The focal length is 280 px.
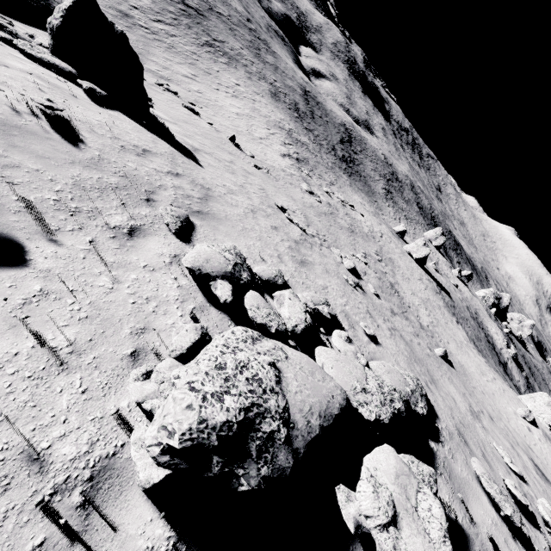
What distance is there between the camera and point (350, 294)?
10.7 meters

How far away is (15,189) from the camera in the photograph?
4.59 metres

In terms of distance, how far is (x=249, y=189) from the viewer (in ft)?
42.8

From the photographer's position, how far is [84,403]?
9.81 ft

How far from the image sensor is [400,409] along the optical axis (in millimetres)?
5023

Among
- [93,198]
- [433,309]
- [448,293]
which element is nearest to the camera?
[93,198]

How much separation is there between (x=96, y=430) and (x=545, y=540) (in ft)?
31.2

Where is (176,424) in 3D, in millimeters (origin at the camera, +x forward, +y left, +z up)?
(2656, 959, -1440)

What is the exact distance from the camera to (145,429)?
295cm

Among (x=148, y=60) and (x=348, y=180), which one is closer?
(x=148, y=60)

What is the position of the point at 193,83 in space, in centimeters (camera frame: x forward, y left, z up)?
(2828, 844, 1966)

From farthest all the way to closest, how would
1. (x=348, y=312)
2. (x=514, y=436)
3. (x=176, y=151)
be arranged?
(x=514, y=436)
(x=176, y=151)
(x=348, y=312)

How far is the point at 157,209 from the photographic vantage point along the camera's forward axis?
645cm

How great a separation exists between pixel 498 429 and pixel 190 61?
4333 centimetres

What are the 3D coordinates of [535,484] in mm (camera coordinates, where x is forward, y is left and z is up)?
(8297, -7817, -6287)

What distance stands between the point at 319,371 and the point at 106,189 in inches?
225

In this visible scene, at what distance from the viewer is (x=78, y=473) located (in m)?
2.61

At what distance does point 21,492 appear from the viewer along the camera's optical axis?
7.82 feet

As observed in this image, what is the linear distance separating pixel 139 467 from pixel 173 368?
1062 millimetres

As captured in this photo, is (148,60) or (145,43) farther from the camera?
(145,43)

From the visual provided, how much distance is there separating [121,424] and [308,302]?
15.2 feet

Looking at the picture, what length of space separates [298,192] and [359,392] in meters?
18.2

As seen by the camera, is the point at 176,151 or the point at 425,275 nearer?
the point at 176,151
